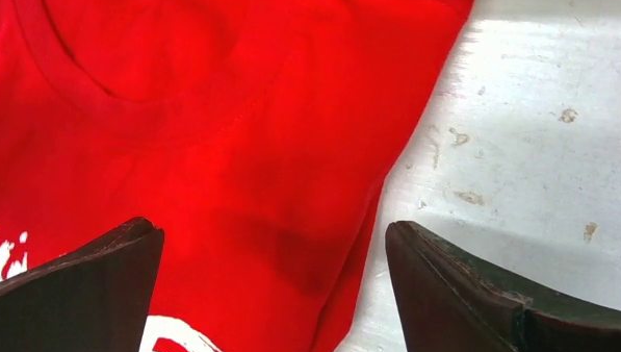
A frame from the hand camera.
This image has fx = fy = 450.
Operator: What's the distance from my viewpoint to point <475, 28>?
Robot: Roughly 172 millimetres.
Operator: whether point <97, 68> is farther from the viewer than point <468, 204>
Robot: Yes
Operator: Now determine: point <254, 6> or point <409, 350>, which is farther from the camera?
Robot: That's point <254, 6>.
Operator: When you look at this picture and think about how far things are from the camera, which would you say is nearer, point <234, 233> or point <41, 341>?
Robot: It's point <41, 341>.
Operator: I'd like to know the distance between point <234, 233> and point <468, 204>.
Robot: It comes to 99 millimetres.
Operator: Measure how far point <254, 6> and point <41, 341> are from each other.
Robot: About 141 millimetres.
